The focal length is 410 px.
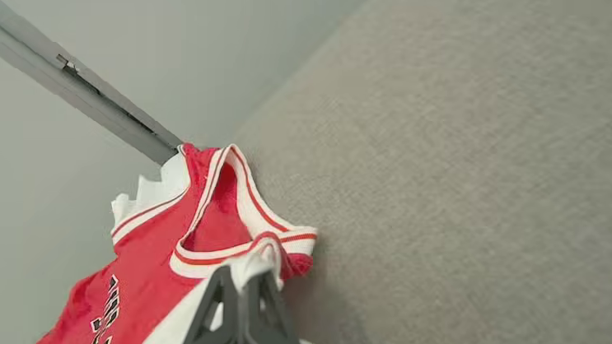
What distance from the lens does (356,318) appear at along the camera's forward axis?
19.5cm

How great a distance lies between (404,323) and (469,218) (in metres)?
0.06

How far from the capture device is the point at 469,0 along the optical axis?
28.0 cm

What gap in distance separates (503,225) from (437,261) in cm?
3.0

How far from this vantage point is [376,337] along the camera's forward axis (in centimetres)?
18.3

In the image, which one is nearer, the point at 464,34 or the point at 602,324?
the point at 602,324

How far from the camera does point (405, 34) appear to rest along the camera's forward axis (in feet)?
0.94

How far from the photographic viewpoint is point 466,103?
254 mm

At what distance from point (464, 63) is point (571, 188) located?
4.68 inches

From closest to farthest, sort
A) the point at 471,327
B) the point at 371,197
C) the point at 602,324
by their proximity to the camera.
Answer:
1. the point at 602,324
2. the point at 471,327
3. the point at 371,197

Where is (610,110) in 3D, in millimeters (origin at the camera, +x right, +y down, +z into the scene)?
(129, -25, 200)

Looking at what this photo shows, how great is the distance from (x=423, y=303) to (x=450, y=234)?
36 mm

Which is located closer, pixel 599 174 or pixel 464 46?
pixel 599 174

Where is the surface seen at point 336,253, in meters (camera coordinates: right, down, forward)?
(0.017, 0.046, 0.232)

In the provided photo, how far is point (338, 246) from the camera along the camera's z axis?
23.5cm

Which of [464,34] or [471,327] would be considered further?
[464,34]

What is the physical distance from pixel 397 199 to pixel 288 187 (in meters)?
0.09

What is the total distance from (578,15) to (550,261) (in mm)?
152

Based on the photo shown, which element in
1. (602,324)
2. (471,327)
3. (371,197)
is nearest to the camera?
(602,324)

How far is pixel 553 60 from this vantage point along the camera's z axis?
240mm

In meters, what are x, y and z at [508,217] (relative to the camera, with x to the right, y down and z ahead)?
(0.086, 0.021, 0.190)

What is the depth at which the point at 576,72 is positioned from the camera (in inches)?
8.93

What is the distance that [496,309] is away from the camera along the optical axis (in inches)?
6.52
